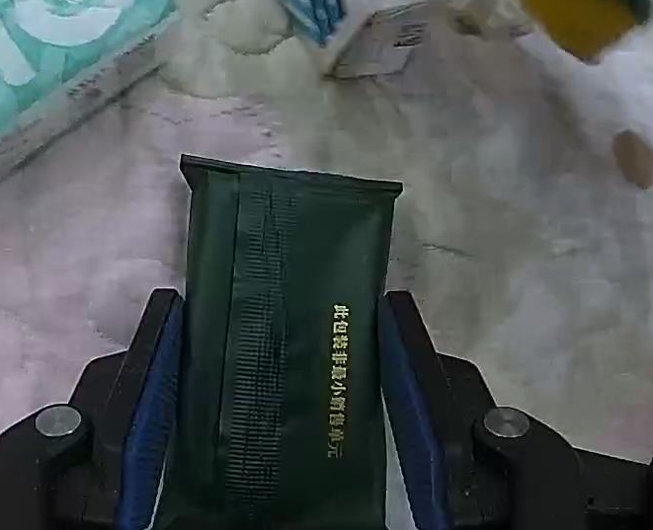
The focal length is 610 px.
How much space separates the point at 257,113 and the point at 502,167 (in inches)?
2.84

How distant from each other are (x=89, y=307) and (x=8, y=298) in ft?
0.060

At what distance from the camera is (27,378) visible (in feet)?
0.382

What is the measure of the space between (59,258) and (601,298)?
0.479ft

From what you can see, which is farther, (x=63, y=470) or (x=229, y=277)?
(x=229, y=277)

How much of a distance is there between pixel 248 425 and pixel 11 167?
0.076 metres

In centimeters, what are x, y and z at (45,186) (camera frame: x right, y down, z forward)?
(-6.4, -1.7, 12.9)

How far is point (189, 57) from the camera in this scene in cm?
14.9

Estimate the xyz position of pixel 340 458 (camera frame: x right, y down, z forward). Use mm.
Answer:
(3, 38, 116)

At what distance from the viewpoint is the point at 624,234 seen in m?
0.178

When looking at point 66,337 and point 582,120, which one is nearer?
point 66,337

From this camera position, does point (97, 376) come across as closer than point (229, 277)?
Yes

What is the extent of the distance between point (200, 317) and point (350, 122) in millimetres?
71

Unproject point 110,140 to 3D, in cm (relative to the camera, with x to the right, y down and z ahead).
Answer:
(-5.1, -2.9, 13.6)

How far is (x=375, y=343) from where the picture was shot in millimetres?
121

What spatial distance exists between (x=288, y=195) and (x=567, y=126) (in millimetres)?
107

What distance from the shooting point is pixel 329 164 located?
0.500 feet

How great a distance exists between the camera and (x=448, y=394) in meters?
0.092

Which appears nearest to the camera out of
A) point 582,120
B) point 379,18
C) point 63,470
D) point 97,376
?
point 63,470

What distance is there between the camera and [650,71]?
20.9 cm

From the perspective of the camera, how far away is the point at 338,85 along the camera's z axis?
16.1 cm

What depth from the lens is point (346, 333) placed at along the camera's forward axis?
0.120 m

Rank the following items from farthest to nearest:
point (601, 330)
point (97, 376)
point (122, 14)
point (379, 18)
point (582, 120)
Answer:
1. point (582, 120)
2. point (601, 330)
3. point (379, 18)
4. point (122, 14)
5. point (97, 376)
